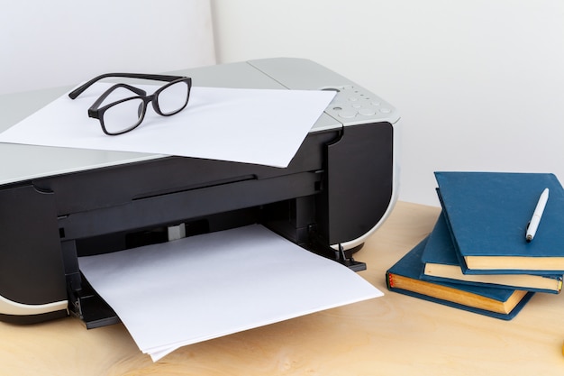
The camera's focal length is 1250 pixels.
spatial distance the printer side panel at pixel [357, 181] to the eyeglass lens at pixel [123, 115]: 0.3 metres
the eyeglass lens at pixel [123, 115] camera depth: 1.4 metres
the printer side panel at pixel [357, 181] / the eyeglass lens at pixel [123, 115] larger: The printer side panel
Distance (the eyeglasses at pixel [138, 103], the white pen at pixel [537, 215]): 0.5 metres
